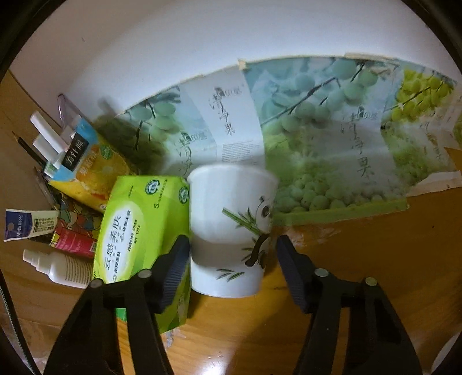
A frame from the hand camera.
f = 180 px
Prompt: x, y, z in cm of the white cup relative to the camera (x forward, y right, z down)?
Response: [11.0, 0.0, 0.6]

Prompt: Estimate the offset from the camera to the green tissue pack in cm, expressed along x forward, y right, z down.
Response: [12.2, -6.4, 1.6]

